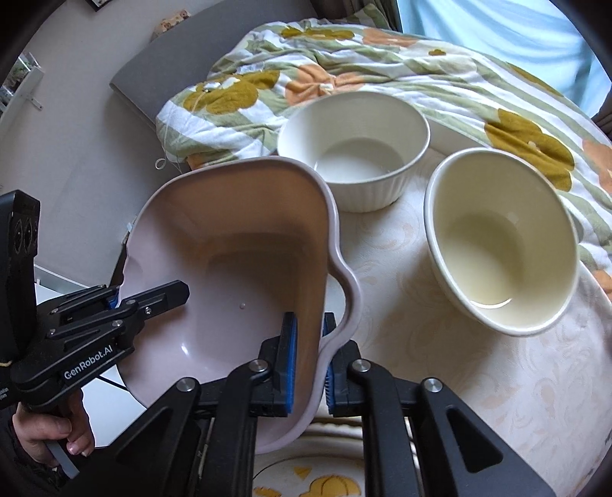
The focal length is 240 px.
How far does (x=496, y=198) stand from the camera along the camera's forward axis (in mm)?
114

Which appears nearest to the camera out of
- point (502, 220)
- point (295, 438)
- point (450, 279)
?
point (295, 438)

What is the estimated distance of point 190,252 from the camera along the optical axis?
0.535 feet

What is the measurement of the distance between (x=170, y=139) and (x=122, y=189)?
0.46m

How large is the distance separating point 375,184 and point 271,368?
11.2 centimetres

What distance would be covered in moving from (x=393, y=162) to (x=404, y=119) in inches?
1.64

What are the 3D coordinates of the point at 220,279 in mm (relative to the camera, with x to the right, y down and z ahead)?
(-63, 14, 163)

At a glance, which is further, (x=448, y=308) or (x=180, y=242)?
(x=180, y=242)

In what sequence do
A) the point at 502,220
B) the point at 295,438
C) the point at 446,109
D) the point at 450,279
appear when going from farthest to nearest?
the point at 446,109 → the point at 502,220 → the point at 450,279 → the point at 295,438

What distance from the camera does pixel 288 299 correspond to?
14.1 centimetres

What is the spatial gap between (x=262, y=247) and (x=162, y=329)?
3.73 inches

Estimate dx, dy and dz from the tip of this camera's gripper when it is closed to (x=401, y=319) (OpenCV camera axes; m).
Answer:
(0.061, 0.002, 0.012)

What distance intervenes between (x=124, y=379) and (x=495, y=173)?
0.27 meters

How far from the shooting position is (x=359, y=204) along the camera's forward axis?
0.517ft

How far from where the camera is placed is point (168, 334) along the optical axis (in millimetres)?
142

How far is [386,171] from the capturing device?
180mm

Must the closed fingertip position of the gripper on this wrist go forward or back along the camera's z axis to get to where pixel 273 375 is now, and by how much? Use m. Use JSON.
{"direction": "back", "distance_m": 0.056}

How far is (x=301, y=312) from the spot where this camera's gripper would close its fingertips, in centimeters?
0.8

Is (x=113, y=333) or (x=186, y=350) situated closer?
(x=113, y=333)

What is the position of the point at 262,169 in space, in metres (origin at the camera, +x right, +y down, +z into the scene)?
(-0.022, -0.044, 0.108)

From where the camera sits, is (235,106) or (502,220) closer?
(502,220)

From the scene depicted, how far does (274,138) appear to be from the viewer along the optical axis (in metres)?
0.51

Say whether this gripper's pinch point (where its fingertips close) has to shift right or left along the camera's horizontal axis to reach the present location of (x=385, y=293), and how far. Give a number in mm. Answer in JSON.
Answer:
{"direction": "right", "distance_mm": 52}

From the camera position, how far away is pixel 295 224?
0.13 m

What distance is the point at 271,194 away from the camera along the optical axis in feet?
0.39

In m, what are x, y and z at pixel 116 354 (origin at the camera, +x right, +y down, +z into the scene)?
(-0.096, 0.048, 0.081)

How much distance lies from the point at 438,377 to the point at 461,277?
0.228 feet
